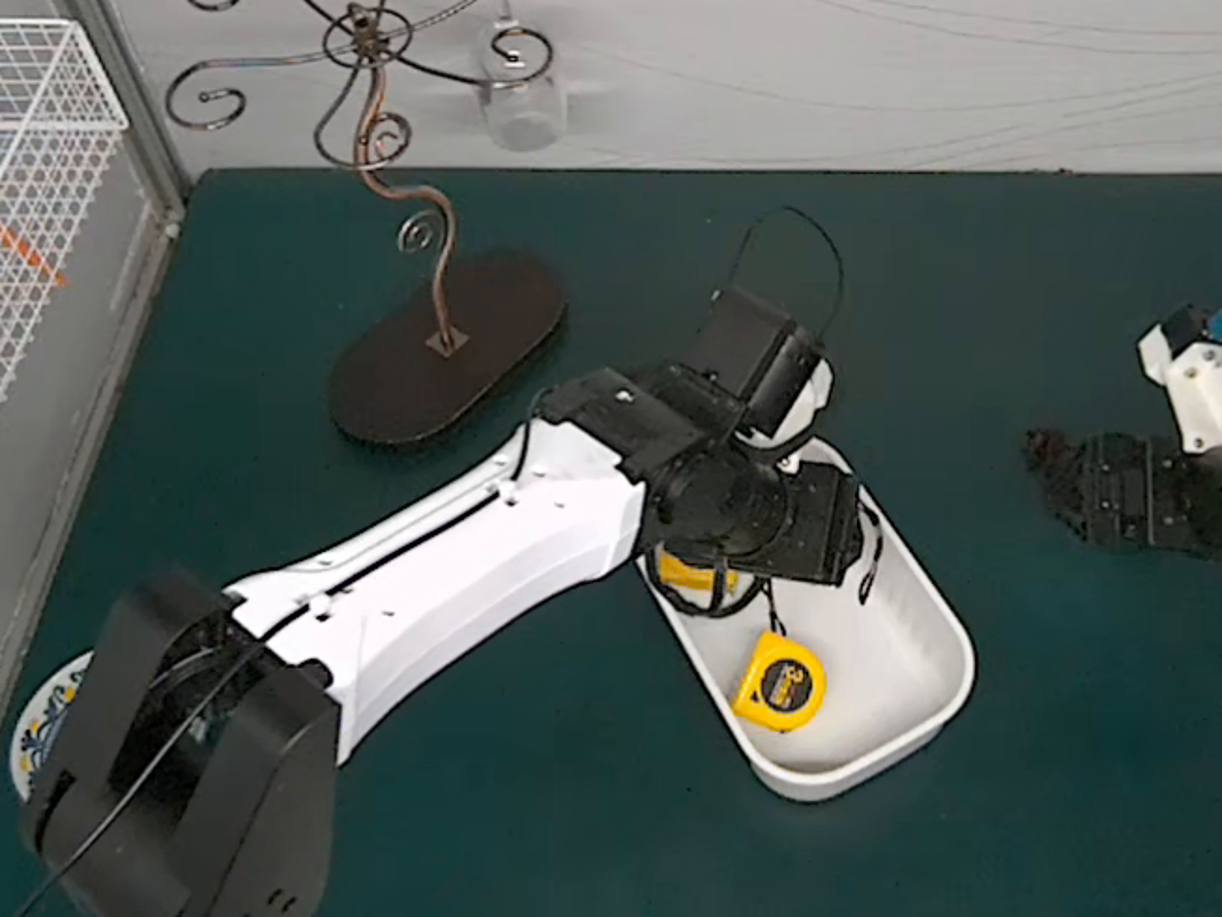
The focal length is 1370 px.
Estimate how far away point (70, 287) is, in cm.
74.9
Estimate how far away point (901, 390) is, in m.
0.827
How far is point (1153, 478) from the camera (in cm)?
76.9
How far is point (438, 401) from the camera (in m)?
1.067
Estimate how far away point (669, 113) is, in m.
1.189
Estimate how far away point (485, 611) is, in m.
0.547
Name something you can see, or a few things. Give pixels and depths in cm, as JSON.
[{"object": "copper wire stand", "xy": [496, 313], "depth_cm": 108.8}, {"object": "glass cup", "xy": [523, 103], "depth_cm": 102.7}]
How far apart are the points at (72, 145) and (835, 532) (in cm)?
47.8
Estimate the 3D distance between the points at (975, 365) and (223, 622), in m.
0.483
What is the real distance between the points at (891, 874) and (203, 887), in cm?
51.5
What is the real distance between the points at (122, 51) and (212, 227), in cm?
17.4
